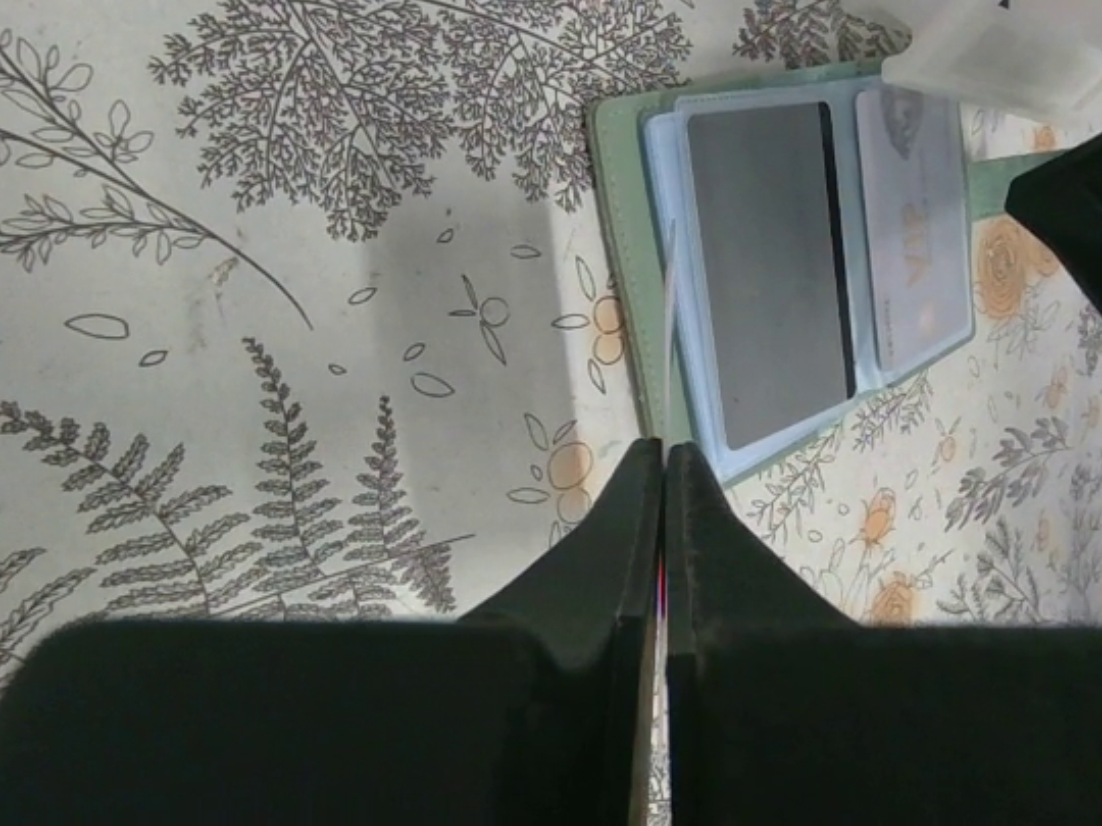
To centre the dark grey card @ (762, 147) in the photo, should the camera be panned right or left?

Right

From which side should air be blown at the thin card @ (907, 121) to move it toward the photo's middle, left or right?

Right

